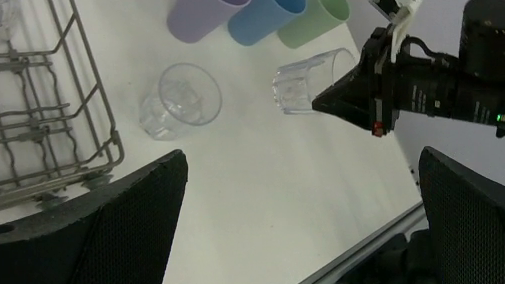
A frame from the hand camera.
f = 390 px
Check the distance from my fingertips to the rack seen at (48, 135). Give it in millimetres. Roughly is fine.
The rack is 398 mm away.

